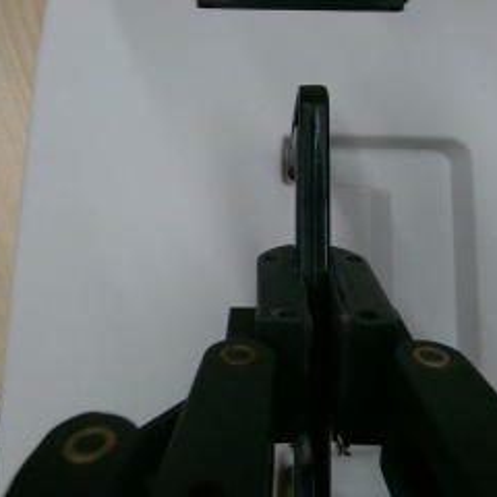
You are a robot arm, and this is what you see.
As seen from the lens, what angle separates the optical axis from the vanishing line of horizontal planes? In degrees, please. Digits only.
82
